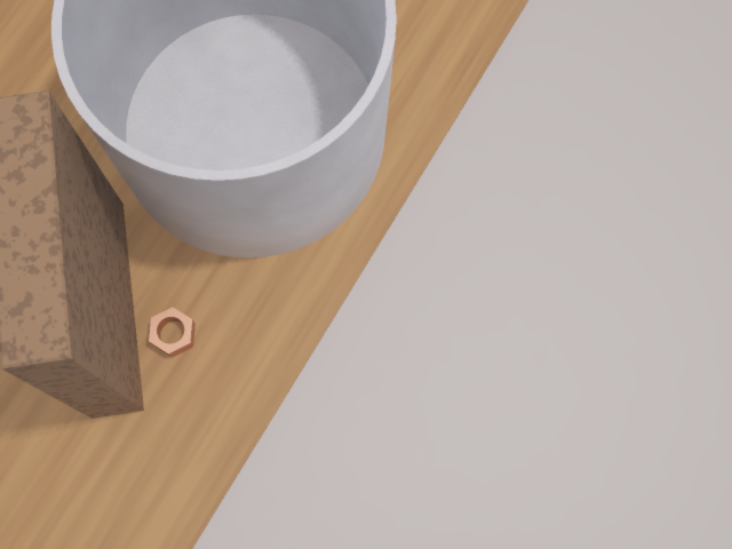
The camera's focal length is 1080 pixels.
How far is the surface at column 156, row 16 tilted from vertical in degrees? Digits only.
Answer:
1
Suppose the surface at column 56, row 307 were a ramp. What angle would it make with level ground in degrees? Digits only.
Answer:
0
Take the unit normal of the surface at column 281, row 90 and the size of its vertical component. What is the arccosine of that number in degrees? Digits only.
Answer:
0
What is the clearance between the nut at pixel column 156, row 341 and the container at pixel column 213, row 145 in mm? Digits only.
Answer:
27
